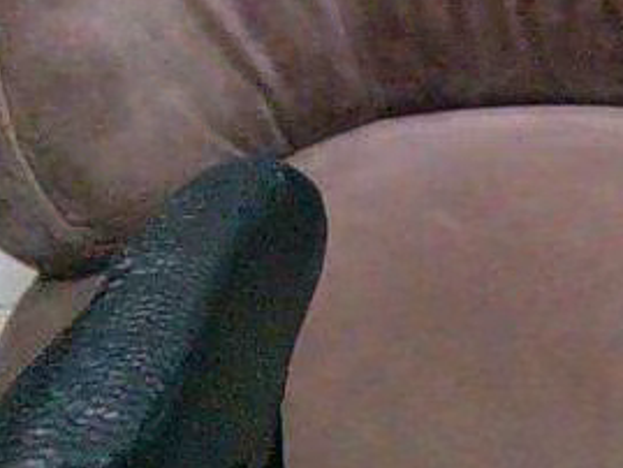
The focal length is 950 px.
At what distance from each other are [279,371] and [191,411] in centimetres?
2.0

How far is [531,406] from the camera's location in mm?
539

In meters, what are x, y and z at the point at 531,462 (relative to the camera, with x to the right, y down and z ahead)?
(0.120, 0.124, 0.516)

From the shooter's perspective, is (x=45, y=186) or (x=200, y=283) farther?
(x=45, y=186)

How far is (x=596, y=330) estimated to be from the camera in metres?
0.566

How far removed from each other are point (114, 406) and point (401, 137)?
0.741 metres

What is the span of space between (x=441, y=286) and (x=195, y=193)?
21.44 inches

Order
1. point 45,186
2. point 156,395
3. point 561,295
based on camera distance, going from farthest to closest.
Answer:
point 45,186 > point 561,295 > point 156,395

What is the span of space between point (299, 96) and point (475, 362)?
0.318 metres

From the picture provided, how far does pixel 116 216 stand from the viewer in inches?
28.65

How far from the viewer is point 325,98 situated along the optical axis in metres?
0.809

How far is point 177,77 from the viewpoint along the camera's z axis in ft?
2.394

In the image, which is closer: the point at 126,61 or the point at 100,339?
the point at 100,339

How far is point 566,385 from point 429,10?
0.352m

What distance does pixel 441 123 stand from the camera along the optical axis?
2.643ft

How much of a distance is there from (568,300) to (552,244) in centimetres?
5.6

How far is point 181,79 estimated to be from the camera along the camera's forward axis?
2.406 ft

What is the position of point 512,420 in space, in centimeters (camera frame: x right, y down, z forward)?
(11.4, 10.6, 53.6)

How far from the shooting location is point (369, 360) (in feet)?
1.933

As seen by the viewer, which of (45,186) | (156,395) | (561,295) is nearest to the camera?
(156,395)

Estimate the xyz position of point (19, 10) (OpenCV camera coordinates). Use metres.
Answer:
(-0.189, -0.149, 0.660)

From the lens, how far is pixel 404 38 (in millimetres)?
781

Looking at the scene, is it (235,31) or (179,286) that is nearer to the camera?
(179,286)
